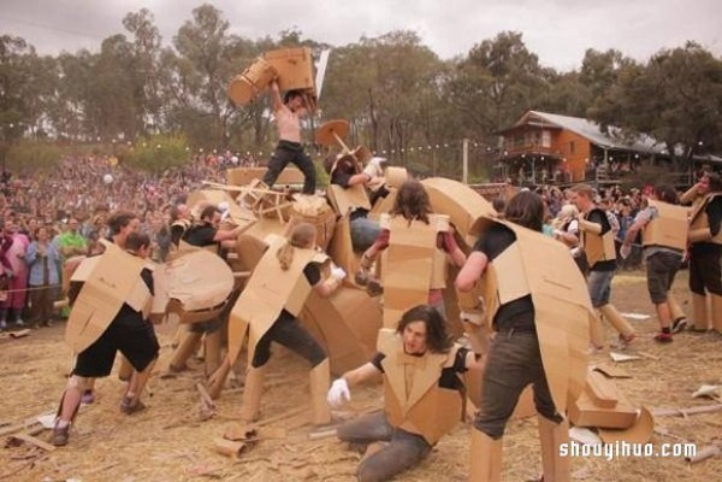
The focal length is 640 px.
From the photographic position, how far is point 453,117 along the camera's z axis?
41000 mm

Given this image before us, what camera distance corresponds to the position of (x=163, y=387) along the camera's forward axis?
664 centimetres

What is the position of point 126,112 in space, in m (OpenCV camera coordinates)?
(-16.14, -8.83, 43.91)

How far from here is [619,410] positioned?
15.9 ft

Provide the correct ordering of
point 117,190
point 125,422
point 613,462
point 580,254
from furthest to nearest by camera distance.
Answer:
point 117,190 → point 580,254 → point 125,422 → point 613,462

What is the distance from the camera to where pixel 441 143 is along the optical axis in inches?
1651

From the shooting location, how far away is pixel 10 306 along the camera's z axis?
10.6m

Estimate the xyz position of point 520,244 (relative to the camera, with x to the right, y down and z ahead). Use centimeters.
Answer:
(90, 2, 360)

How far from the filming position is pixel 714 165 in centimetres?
3644

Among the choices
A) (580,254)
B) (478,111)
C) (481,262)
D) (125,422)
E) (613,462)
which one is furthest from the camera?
(478,111)

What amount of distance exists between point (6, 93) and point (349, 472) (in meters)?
32.6

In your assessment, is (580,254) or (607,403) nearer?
(607,403)

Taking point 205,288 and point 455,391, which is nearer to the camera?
point 455,391

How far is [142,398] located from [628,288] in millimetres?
9703

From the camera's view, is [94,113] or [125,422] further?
[94,113]

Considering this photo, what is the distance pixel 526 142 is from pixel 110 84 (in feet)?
90.4

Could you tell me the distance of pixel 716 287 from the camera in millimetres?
7785

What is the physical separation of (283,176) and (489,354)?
572cm

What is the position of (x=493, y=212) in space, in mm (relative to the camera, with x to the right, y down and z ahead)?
(1276, -271, 6113)

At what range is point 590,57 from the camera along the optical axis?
48031 millimetres

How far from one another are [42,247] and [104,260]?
630cm

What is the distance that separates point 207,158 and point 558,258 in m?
26.3

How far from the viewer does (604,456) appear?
446cm
